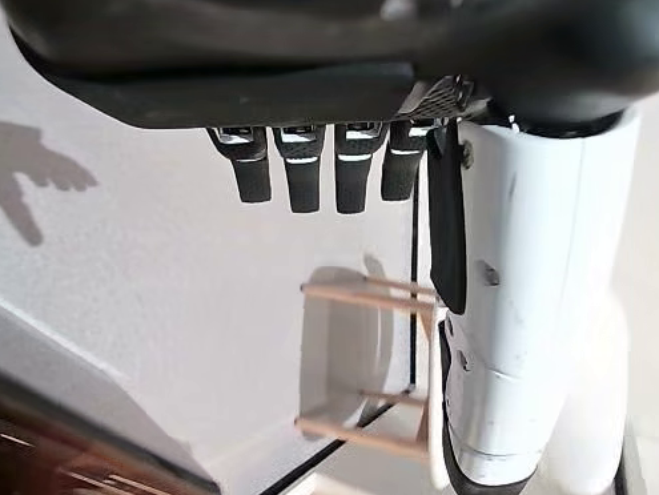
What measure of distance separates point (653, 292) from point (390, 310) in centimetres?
76.8

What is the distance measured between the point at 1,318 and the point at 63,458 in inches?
12.27

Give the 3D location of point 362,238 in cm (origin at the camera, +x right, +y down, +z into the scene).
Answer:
(10.1, -2.6, 131.1)

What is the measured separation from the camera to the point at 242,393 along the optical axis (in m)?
0.931

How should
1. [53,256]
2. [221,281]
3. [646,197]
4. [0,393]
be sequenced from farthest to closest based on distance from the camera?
1. [646,197]
2. [221,281]
3. [53,256]
4. [0,393]

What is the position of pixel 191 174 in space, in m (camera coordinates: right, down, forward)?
(-0.258, -0.135, 0.793)

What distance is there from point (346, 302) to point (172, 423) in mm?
594

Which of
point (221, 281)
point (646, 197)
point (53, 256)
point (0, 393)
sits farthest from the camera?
point (646, 197)

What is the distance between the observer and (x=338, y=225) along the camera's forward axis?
3.948 feet

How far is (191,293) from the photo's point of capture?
2.656 feet

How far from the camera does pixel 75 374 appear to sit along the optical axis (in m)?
0.642

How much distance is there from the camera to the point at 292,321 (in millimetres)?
1059

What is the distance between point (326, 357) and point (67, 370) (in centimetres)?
67.7

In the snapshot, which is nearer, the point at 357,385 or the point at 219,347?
the point at 219,347

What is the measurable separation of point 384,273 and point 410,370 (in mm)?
420

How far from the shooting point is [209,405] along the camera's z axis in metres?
0.858

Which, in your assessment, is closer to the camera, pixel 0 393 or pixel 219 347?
pixel 0 393

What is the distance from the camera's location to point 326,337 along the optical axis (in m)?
1.178

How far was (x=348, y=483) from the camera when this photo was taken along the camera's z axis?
3.446ft

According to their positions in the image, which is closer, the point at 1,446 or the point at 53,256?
the point at 1,446

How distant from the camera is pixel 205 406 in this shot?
85.2 centimetres

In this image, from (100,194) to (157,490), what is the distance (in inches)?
17.49

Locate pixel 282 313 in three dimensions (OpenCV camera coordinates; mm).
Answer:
(-112, 158, 1030)
